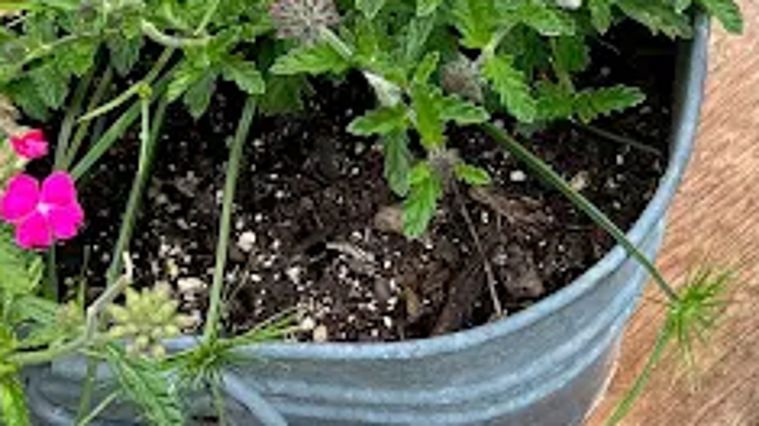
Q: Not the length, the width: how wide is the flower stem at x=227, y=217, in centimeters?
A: Roughly 0.4 cm.
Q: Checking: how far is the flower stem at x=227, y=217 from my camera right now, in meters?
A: 1.150 m.
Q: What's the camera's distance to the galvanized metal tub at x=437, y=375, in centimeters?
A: Close to 114.5 cm.
